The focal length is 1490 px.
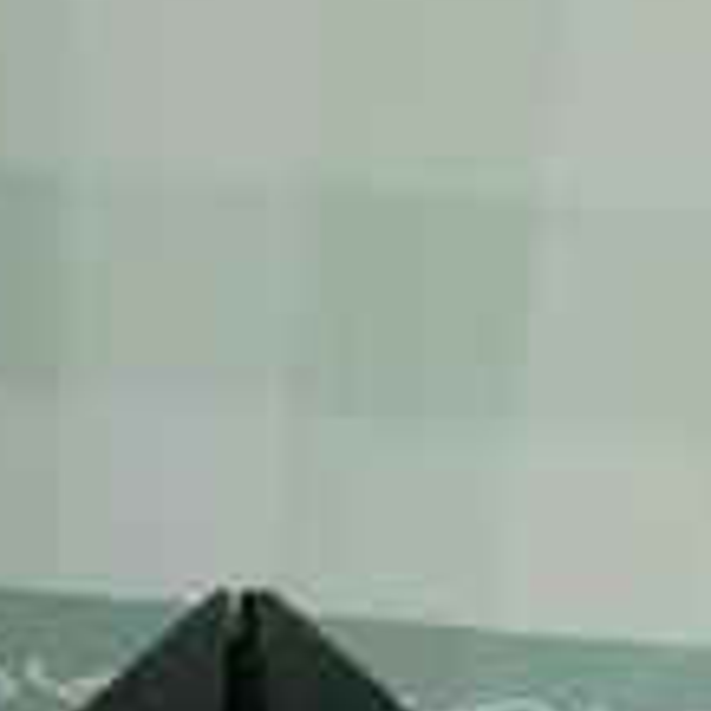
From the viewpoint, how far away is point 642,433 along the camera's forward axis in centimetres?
28.5

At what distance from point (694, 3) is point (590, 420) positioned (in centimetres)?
7.7

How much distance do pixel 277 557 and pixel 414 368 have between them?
4.7 cm

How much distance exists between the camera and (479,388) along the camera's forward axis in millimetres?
281

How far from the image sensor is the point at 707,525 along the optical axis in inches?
11.47

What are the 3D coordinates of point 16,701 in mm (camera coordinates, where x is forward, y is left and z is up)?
(301, 69, -71)

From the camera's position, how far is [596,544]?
0.29 meters

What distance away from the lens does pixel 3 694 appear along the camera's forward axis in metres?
0.30

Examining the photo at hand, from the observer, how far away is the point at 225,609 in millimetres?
187

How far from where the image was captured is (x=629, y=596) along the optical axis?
29.6 cm

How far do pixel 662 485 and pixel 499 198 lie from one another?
2.53 inches

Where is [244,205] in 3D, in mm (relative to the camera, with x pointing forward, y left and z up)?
(269, 20, 27)

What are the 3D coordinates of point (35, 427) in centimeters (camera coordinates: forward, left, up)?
(28.0, 6.1, -1.4)

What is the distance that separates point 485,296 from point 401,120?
36 mm

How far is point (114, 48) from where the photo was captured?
0.26m

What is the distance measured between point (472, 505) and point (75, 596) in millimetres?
80

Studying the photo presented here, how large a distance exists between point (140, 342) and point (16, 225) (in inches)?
1.24

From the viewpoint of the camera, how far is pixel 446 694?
0.991 ft
